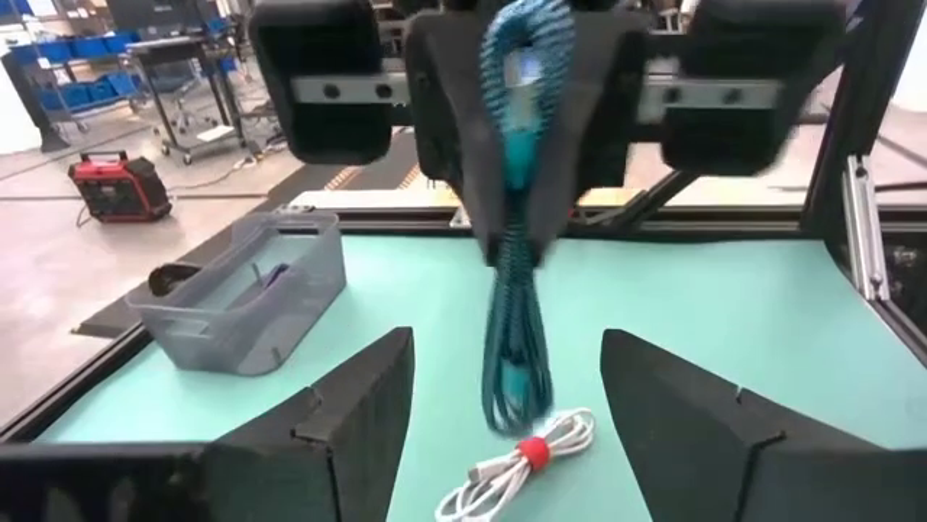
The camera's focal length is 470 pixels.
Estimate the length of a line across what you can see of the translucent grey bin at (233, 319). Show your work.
True size: about 22.2 cm
Edges: (167, 354), (339, 240)
Size in pixels = sqrt((339 - 167)^2 + (354 - 240)^2) = 206 px
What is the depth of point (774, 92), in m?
0.149
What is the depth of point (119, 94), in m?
4.906
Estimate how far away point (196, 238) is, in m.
3.105
